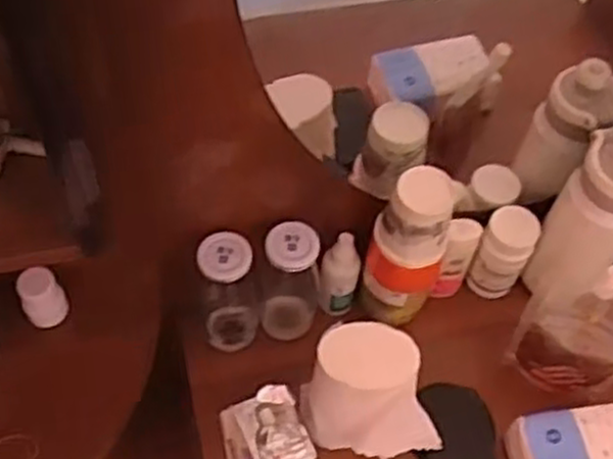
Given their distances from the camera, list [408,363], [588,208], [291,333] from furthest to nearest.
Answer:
[291,333] → [588,208] → [408,363]

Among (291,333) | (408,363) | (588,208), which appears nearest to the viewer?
(408,363)

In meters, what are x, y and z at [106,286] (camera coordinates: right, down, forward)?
(-0.188, 0.053, 0.751)

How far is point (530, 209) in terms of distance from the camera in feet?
2.754

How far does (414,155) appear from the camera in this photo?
73.9 centimetres

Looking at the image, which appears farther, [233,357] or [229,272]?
[233,357]

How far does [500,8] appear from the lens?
3.943 ft

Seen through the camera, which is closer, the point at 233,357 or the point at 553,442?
the point at 553,442

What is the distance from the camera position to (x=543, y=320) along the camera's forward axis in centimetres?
76.3

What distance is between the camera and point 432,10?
1.238 m

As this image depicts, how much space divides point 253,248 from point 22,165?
241mm

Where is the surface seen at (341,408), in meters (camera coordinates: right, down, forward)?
(0.032, 0.164, 0.735)

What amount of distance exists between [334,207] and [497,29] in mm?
552

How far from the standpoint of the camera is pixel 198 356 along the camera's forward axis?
2.725ft

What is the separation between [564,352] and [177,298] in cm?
37.3

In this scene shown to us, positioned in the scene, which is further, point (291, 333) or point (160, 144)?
point (291, 333)

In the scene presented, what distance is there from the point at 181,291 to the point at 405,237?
221 mm

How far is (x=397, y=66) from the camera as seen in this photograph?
1009 millimetres

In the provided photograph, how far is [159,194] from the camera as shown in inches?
28.68

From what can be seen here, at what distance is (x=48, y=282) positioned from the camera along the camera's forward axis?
0.697 m

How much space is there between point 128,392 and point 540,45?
2.445 feet

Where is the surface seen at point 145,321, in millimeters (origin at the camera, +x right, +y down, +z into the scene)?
(-154, 88, 764)

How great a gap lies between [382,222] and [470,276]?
192 millimetres
